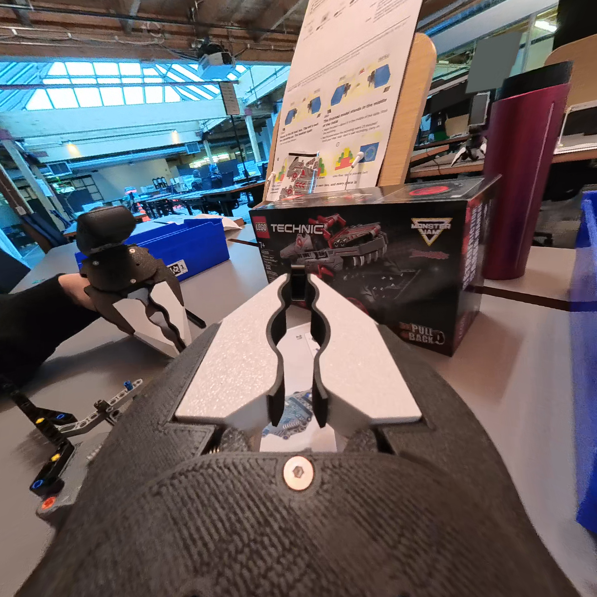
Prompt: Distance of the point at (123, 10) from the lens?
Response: approx. 3655 millimeters

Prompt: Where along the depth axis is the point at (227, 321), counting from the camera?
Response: approx. 95 millimeters

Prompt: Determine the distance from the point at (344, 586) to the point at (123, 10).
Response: approx. 6139 millimeters

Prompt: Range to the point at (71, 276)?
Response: approx. 322 millimeters

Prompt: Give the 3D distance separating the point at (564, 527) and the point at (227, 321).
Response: approx. 194 millimeters

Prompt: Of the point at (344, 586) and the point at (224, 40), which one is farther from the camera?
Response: the point at (224, 40)

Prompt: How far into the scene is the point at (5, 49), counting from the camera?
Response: approx. 3371 millimeters

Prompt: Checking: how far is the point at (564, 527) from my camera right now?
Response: approx. 125 millimeters

